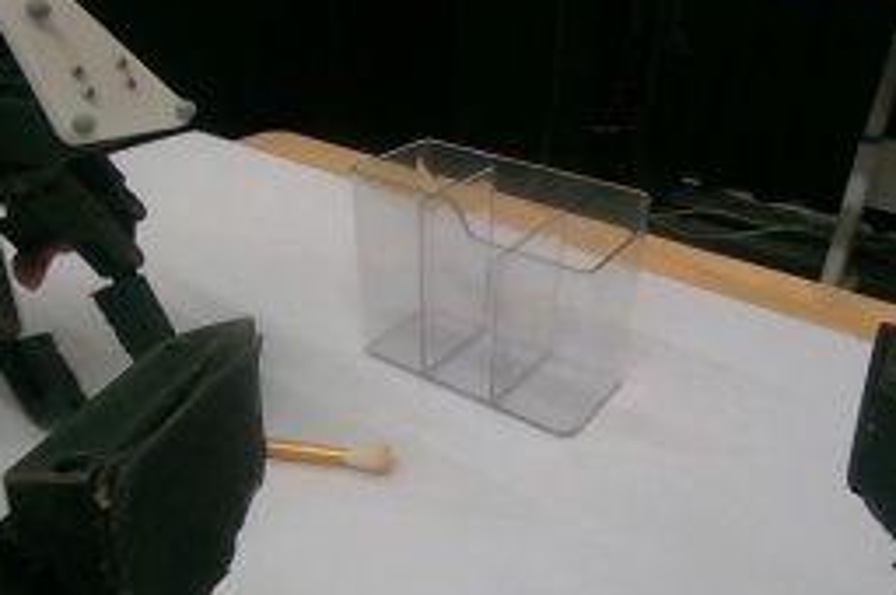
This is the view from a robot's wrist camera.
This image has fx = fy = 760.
In this image, is the organizer narrower than 8 centimetres? Reply YES or NO.
NO
